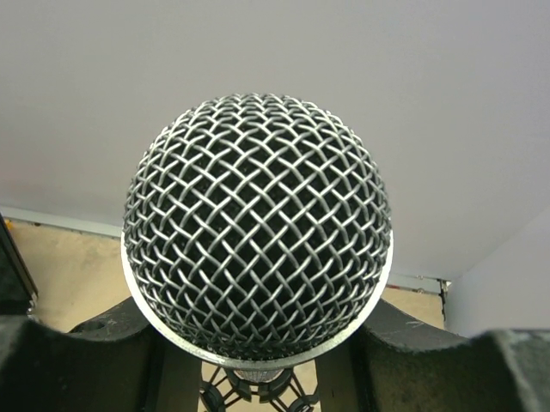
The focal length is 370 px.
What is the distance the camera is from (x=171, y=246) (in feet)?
0.227

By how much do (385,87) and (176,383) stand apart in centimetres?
36.4

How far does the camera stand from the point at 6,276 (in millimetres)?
482

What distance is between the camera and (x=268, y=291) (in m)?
0.067

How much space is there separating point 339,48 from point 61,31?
0.945 feet

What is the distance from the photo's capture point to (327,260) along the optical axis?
0.069m

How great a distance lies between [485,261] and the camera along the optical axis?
0.592 m

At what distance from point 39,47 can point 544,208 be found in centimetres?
63.7

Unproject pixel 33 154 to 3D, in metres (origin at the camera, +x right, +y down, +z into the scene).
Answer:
(-0.359, -0.077, 0.537)

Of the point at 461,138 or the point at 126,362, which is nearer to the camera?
the point at 126,362

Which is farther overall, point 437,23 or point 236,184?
point 437,23

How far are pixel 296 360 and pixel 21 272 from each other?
53.9 centimetres

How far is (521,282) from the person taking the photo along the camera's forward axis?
50.3 centimetres

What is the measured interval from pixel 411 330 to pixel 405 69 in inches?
13.70

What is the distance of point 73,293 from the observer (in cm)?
56.8

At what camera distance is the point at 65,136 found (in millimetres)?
499

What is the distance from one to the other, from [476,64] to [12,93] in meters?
0.525

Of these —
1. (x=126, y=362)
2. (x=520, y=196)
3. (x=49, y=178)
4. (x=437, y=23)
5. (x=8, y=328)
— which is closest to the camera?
(x=8, y=328)

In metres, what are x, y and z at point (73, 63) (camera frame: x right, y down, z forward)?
(-0.226, -0.159, 0.409)

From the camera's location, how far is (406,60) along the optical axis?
1.183 ft

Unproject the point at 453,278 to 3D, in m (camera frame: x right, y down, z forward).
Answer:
(0.310, 0.127, 0.657)

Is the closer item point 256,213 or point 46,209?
point 256,213

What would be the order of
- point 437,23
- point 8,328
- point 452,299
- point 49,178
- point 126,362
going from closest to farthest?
point 8,328 → point 126,362 → point 437,23 → point 49,178 → point 452,299
